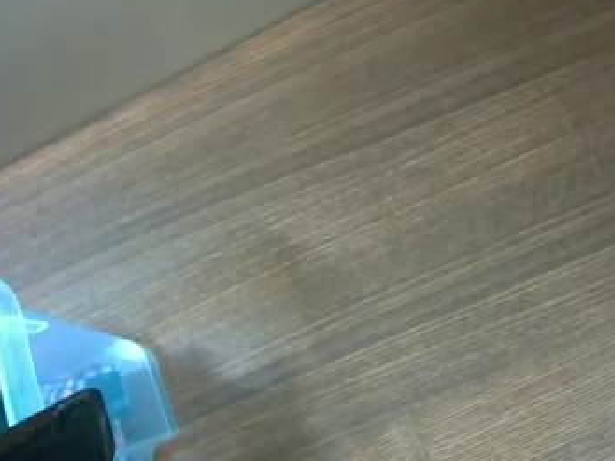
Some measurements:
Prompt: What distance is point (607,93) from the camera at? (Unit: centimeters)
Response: Roughly 33.6 cm from the viewpoint.

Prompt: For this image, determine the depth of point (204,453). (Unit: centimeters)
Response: I'd say 36.3 cm.

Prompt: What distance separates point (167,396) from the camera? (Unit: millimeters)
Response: Estimated at 380 mm.

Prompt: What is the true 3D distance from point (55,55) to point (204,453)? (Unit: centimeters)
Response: ~26.5 cm

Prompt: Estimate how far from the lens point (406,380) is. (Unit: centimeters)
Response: Roughly 33.4 cm.

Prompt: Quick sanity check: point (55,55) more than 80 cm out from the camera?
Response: No.

